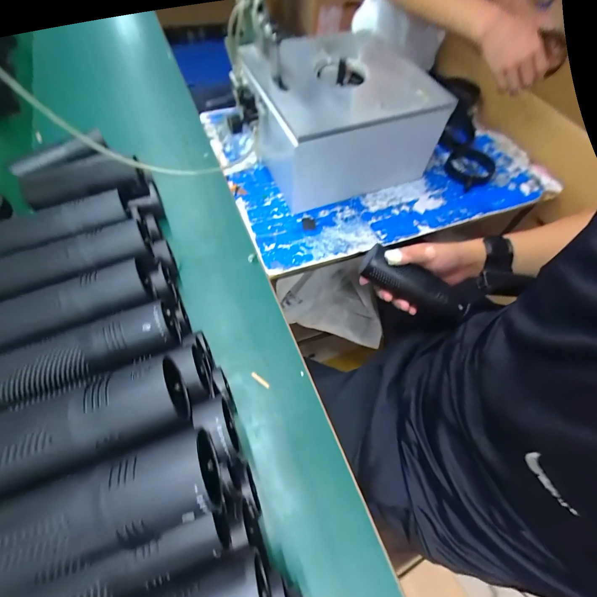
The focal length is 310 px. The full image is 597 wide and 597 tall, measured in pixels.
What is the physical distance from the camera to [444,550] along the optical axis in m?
0.37

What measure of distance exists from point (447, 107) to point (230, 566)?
69.3cm

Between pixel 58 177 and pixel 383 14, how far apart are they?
0.74 m

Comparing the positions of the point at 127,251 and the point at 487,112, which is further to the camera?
the point at 487,112

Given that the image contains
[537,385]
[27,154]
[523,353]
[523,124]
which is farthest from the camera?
[27,154]

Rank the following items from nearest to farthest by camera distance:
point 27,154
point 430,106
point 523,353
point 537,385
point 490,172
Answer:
point 537,385 → point 523,353 → point 430,106 → point 490,172 → point 27,154

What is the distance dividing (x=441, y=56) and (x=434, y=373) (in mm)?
891

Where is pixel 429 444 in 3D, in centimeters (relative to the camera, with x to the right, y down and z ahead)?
(15.3, 17.0, 36.0)

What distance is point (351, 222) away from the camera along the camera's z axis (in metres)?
0.60

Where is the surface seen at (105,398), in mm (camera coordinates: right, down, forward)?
(-132, 68, 211)

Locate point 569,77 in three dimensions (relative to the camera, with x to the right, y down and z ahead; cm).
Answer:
(61.5, -49.9, 69.7)

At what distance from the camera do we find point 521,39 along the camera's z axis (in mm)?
553

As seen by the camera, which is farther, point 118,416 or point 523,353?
point 523,353

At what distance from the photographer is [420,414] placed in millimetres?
393

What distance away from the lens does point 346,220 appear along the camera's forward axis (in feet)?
1.98

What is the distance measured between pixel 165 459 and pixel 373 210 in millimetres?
555

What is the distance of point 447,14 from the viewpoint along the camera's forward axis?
793 mm

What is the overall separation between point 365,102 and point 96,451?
79.3 cm

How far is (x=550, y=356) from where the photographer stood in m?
0.26

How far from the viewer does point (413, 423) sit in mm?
396

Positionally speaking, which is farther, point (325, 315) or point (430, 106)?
point (325, 315)

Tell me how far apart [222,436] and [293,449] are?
0.18 metres

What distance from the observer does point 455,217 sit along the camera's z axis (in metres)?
0.61
